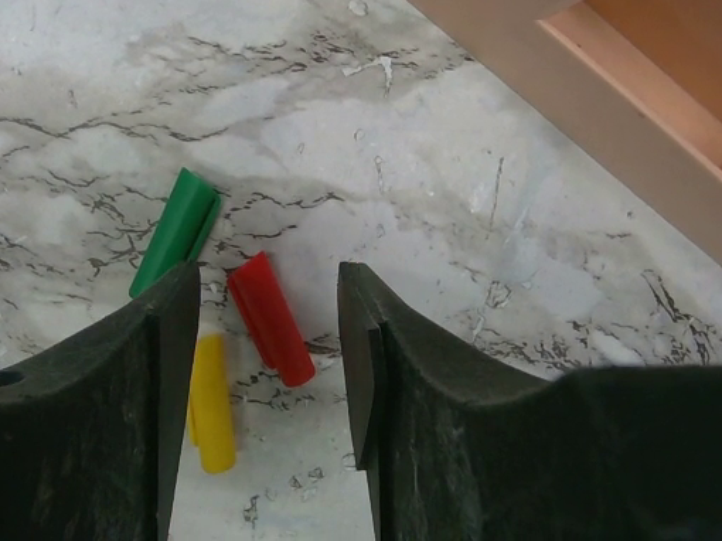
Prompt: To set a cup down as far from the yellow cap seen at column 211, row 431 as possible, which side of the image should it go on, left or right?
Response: Right.

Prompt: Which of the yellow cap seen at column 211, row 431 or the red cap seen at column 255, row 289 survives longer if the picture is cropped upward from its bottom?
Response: The red cap.

